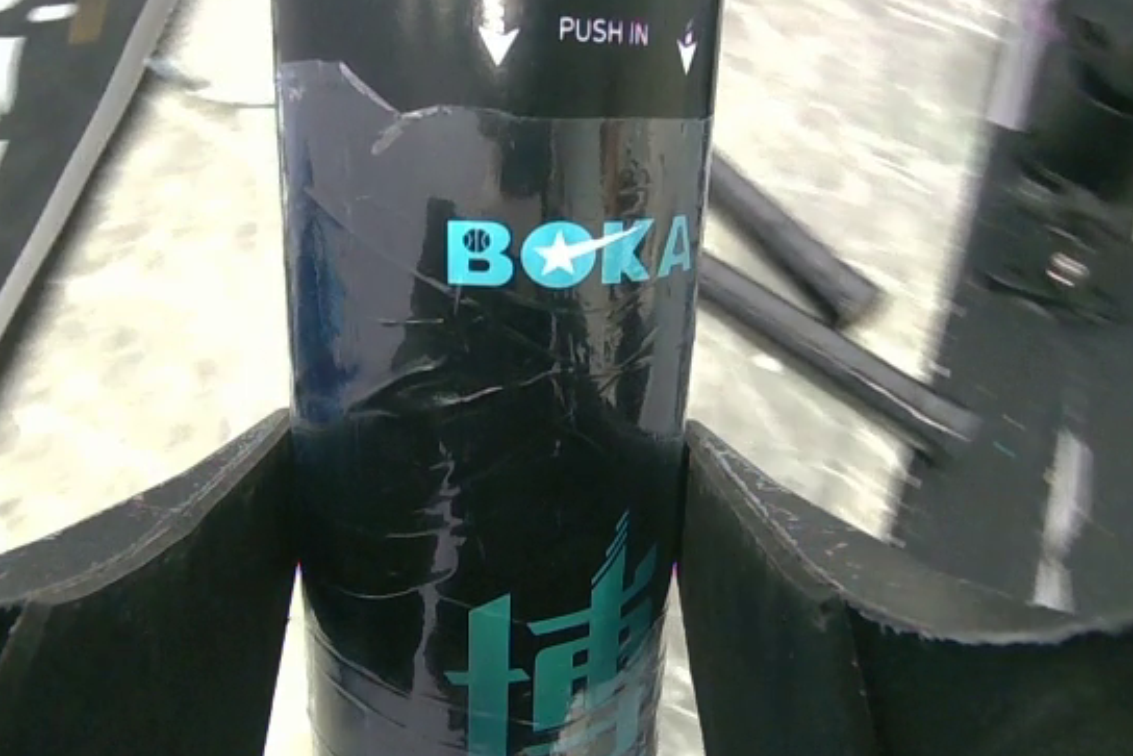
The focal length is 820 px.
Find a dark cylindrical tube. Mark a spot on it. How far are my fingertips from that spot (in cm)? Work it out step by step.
Where the fingertips would meet: at (495, 435), depth ≈ 14.9 cm
Dark cylindrical tube: at (496, 32), depth ≈ 9.1 cm
Forward = object depth - fingertip depth = 9.1 - 14.9 = -5.8 cm
Right of the fingertips ≈ 0.2 cm
Down from the fingertips ≈ -5.2 cm
Straight-line distance = √(forward² + right² + down²) = √((-5.8)² + 0.2² + (-5.2)²) = 7.8 cm
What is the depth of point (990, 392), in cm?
38.8
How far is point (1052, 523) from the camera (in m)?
0.354
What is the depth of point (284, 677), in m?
0.355
